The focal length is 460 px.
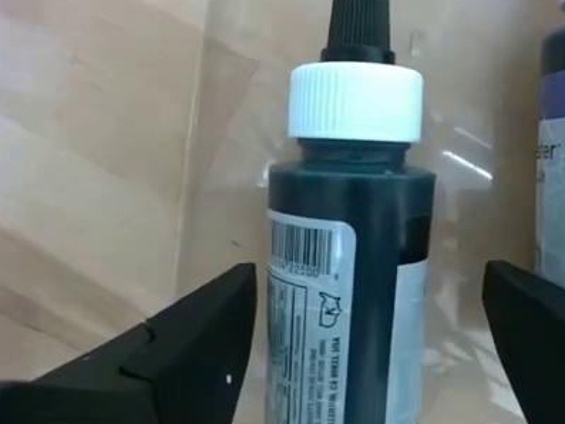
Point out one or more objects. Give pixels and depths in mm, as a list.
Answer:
- black bottle (347, 283): 83 mm

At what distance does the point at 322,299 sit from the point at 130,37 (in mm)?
87

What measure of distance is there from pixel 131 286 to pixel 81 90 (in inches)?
2.15

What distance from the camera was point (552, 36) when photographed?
0.088 meters

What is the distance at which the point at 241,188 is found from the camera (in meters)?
0.126

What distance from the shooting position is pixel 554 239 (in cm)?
9.0

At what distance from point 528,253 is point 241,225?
7.6cm

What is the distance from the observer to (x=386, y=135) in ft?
0.272

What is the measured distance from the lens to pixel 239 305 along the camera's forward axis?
91mm

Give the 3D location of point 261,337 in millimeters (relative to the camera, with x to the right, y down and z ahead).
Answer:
(-5, 35, 129)

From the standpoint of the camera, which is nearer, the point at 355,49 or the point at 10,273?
the point at 355,49

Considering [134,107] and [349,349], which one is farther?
[134,107]

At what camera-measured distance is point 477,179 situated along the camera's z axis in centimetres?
11.5

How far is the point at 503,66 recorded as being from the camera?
110 mm

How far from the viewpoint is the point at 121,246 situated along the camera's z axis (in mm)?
133

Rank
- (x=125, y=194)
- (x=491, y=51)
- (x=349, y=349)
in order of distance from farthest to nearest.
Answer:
(x=125, y=194) → (x=491, y=51) → (x=349, y=349)

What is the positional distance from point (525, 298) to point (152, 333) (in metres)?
0.066

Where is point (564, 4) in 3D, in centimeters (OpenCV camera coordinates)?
(5.7, -4.2, 8.8)
